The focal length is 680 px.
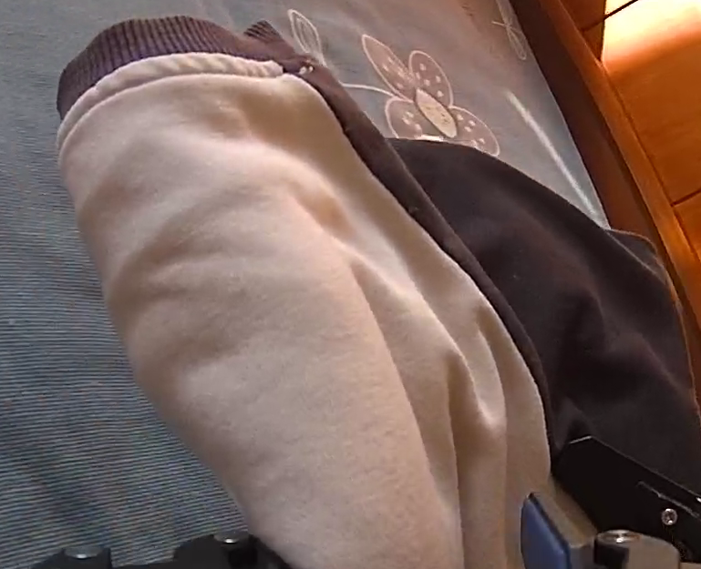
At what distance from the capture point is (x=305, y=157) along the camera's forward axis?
14.1 centimetres

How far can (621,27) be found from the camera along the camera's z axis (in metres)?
0.772

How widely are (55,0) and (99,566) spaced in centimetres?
28.9

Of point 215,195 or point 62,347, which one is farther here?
point 62,347

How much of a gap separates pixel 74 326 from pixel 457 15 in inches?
23.04

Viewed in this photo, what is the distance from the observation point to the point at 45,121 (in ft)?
0.847

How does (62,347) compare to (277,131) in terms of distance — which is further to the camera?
(62,347)

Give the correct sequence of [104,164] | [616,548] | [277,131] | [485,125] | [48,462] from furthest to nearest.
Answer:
[485,125] > [48,462] > [277,131] > [104,164] > [616,548]

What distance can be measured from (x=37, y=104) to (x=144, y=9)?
0.103m

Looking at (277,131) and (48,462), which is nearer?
(277,131)

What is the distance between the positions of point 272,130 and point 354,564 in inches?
3.40

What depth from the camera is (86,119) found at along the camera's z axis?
12.2 cm

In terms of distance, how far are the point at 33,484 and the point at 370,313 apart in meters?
0.143

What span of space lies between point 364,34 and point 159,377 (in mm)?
450

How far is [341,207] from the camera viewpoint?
0.138 meters

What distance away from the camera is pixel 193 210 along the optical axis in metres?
0.116

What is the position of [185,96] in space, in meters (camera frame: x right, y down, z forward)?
(-0.033, -0.037, 0.128)

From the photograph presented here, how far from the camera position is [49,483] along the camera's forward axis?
200 mm

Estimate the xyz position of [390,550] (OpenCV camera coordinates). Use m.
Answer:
(0.006, 0.041, 0.100)

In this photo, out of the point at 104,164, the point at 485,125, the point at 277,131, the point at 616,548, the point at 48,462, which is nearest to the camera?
the point at 616,548

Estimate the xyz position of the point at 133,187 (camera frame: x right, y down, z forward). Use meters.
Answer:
(-0.039, -0.018, 0.117)

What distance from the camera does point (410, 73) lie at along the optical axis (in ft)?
1.771

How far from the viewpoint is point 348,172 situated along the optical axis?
14.6cm
